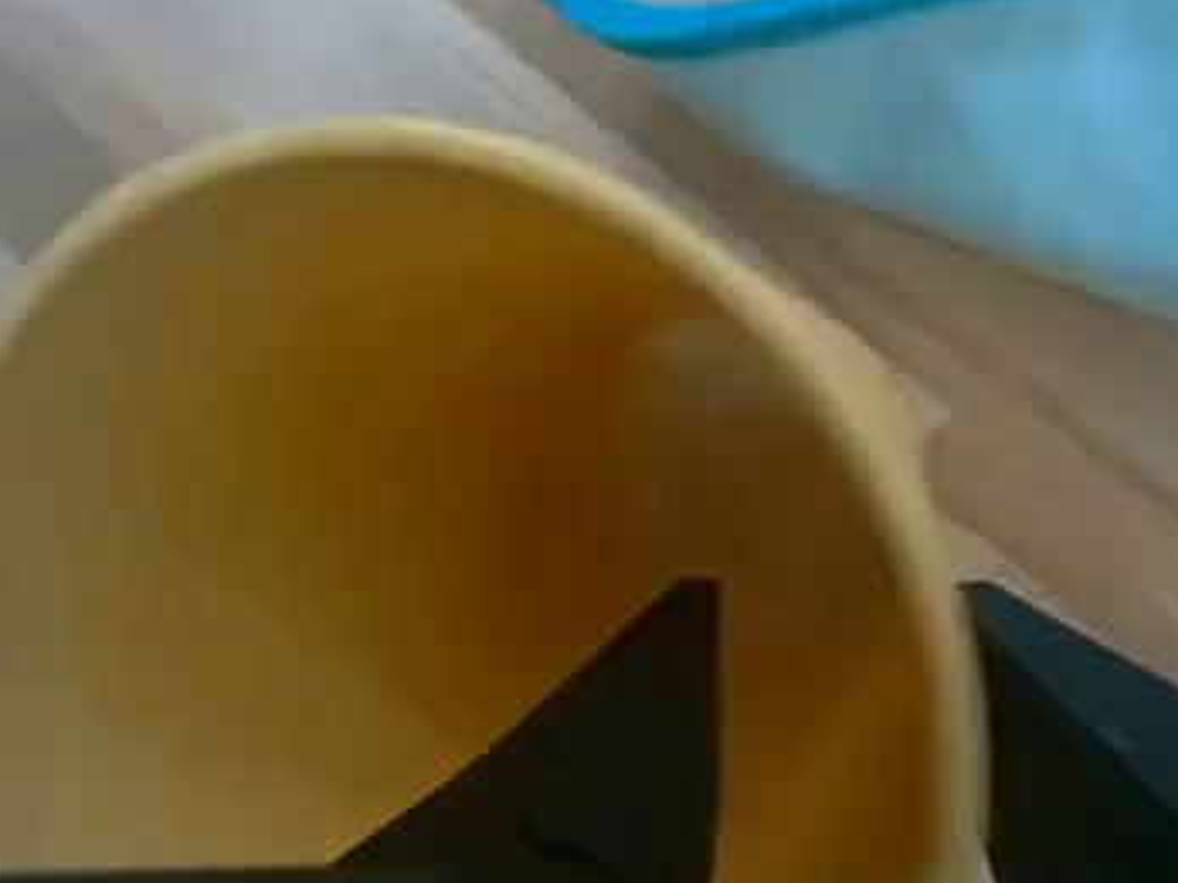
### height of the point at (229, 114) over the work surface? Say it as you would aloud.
zero centimetres

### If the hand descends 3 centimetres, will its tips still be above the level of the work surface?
yes

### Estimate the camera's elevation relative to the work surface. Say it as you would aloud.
seventeen centimetres

